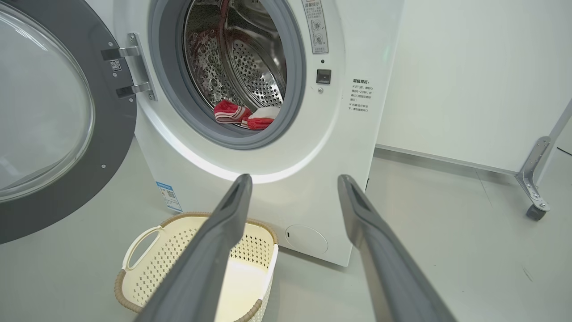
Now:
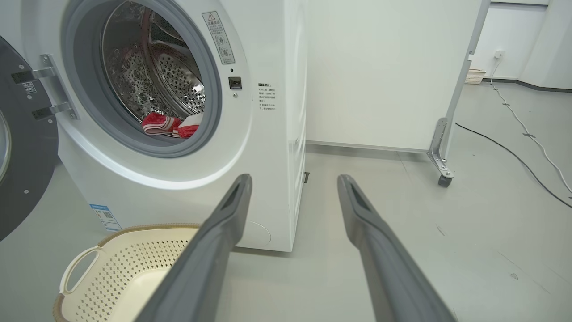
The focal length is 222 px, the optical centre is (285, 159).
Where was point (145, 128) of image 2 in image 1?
[216, 115]
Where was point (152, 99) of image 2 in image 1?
[221, 86]
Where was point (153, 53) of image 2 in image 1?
[228, 39]
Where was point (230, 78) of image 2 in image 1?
[319, 71]
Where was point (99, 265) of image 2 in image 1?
[159, 245]
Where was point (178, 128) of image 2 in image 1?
[247, 119]
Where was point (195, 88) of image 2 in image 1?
[263, 77]
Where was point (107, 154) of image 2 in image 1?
[177, 137]
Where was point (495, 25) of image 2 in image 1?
out of view
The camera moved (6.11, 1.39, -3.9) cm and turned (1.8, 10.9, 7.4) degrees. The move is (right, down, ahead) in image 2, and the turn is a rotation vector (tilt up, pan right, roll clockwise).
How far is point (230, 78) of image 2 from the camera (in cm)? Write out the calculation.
Same point in image 1: (319, 71)
Lens distortion: small
With the camera's turn undone = (319, 71) rotated by (-1.8, -10.9, -7.4) degrees = (266, 79)
Disparity in x = 266 − 230 = 36 px
Pixels from centre = 266 − 285 = -19 px
Depth = (focal length × move right − pixels from centre × move ahead) ÷ disparity = (222 × 6.11 − (-19) × (-3.9)) ÷ 36 = (1356.42 − 74.1) ÷ 36 = 1282.32 ÷ 36 = 35.6 cm
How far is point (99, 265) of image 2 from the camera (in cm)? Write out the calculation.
Same point in image 1: (159, 245)
Lens distortion: too large to triangulate
Depth ≈ 43.8 cm
